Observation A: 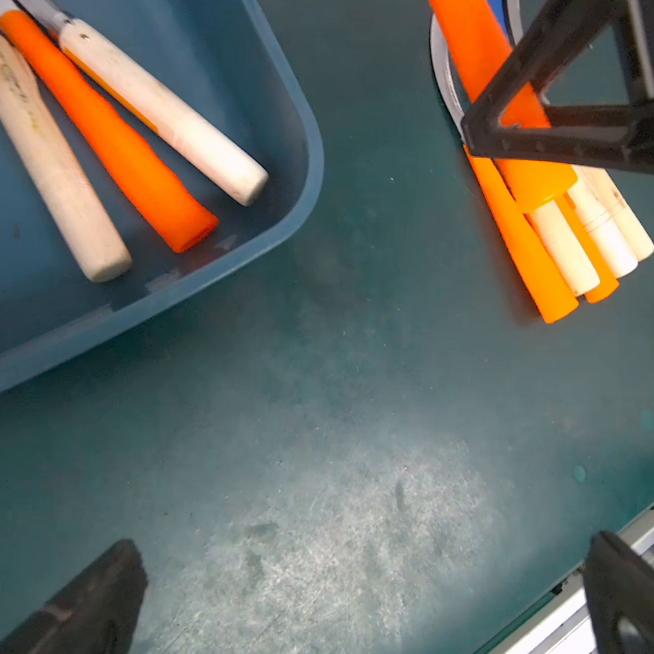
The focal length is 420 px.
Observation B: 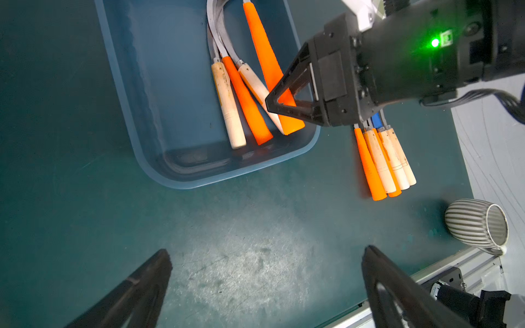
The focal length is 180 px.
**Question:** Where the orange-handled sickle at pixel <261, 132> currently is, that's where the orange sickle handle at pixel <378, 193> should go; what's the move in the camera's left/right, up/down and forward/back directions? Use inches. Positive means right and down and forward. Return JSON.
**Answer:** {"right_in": -9.4, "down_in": -4.2, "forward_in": -2.7}

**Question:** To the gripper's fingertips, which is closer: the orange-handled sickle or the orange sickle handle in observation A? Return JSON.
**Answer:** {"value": "orange sickle handle"}

